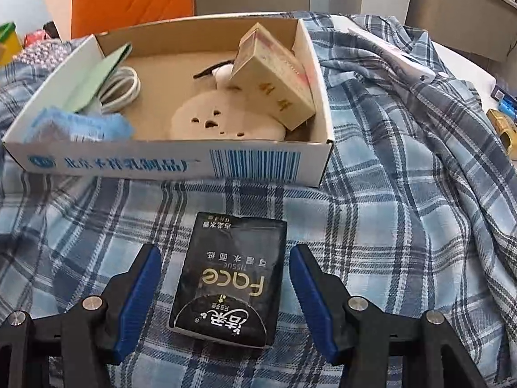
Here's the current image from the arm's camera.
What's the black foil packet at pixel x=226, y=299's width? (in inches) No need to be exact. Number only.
2
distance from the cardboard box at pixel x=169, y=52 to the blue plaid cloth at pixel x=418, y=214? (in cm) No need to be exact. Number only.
29
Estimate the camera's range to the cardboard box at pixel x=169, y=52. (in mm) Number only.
288
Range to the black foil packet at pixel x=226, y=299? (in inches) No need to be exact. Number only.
5
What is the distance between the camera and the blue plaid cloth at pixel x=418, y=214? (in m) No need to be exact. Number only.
0.15
